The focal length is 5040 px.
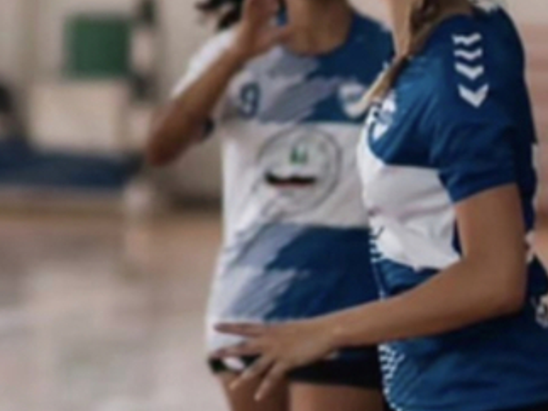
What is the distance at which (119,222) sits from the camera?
3547 centimetres

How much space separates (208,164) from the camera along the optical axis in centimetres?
3750

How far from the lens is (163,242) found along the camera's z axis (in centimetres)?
3292

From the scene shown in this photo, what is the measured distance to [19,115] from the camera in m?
38.0

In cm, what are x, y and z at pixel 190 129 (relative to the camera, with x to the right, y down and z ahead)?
(-19, -17, 1144)

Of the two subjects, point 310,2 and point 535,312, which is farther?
point 310,2

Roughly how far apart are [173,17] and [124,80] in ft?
3.81

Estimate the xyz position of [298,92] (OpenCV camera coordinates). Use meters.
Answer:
(0.06, -0.26, 11.66)

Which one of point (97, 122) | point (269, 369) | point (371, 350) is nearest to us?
point (269, 369)

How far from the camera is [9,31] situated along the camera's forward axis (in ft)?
125

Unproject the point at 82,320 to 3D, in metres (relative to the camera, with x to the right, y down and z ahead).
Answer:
(-0.95, 0.57, 24.91)

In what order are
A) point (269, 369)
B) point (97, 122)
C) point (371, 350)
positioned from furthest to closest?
point (97, 122) > point (371, 350) > point (269, 369)

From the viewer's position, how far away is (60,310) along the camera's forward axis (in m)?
25.6

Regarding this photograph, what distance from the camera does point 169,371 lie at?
71.1ft

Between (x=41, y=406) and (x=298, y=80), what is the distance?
323 inches

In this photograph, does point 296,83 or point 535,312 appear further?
point 296,83

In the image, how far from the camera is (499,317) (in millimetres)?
7638

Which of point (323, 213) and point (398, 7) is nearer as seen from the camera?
point (398, 7)

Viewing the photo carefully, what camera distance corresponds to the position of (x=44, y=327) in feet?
79.9

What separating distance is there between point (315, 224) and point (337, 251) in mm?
98

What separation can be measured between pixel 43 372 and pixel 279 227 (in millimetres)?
9964

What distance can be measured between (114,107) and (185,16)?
4.44ft

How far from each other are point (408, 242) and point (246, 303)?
12.2 feet
